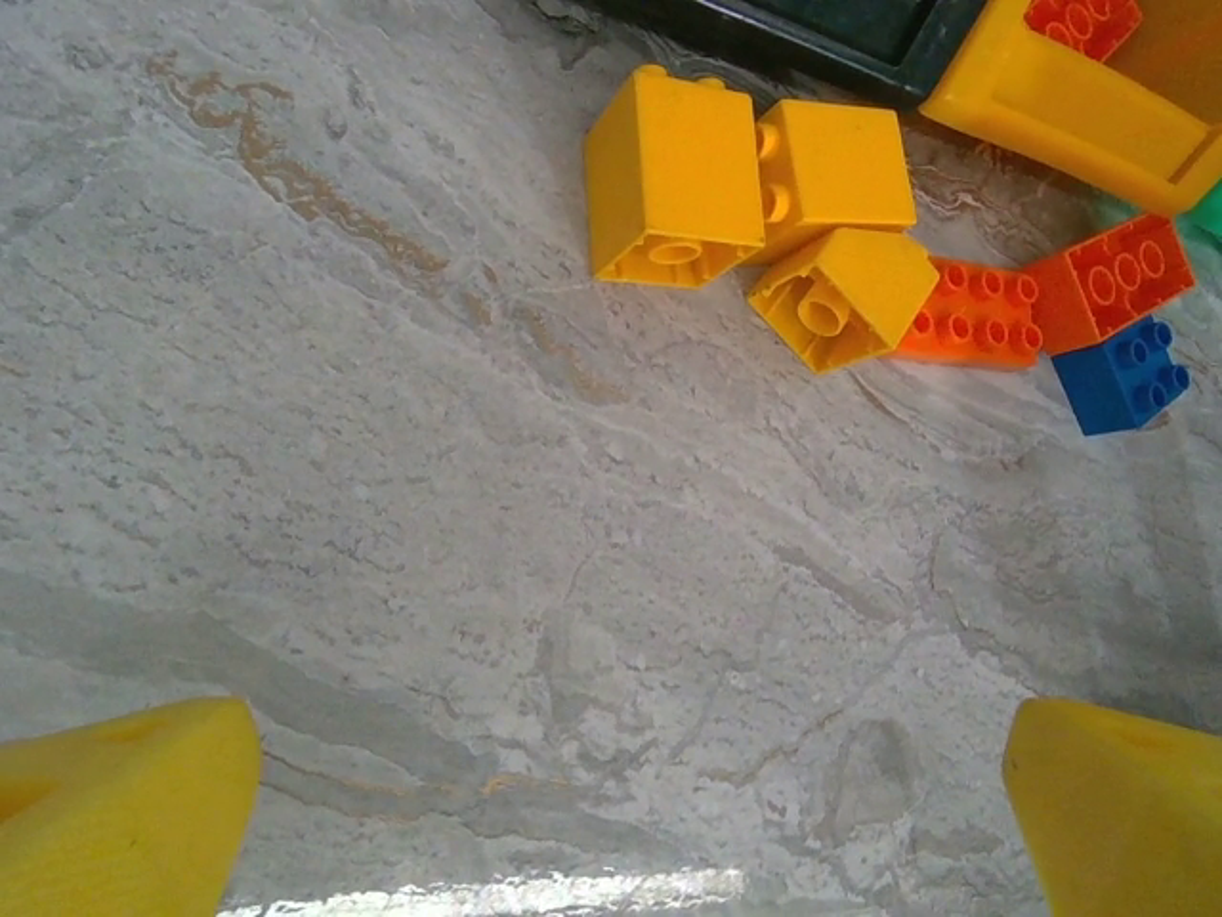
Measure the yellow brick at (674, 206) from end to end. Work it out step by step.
Actual size ≈ 5.1 cm
Edge pixels: (667, 76), (679, 285)
Size in the image = √((679 - 667)² + (285 - 76)²) = 209 px
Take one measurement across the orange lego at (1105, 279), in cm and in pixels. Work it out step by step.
Actual size ≈ 3.1 cm
Edge pixels: (1088, 241), (1125, 325)
Size in the image = √((1125 - 1088)² + (325 - 241)²) = 92 px
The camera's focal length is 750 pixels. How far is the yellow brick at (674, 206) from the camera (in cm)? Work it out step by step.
Distance = focal length · actual size / size in the image = 750 · 5.1 / 209 = 18.3 cm
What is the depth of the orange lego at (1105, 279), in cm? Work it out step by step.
Distance = focal length · actual size / size in the image = 750 · 3.1 / 92 = 25.3 cm
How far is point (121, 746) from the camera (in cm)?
7.6
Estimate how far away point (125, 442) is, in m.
0.14
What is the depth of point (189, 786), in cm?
8.0
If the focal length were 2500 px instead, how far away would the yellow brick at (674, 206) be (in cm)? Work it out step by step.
Distance = focal length · actual size / size in the image = 2500 · 5.1 / 209 = 61.0 cm
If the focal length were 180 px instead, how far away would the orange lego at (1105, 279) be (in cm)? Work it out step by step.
Distance = focal length · actual size / size in the image = 180 · 3.1 / 92 = 6.1 cm
